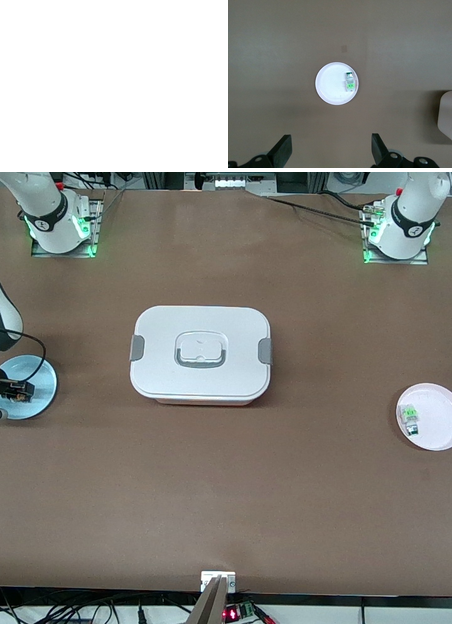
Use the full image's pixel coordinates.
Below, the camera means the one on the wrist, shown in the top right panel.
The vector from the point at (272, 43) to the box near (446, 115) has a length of 780 millimetres.
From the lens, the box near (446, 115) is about 533 millimetres away.
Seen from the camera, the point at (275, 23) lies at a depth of 572 millimetres.
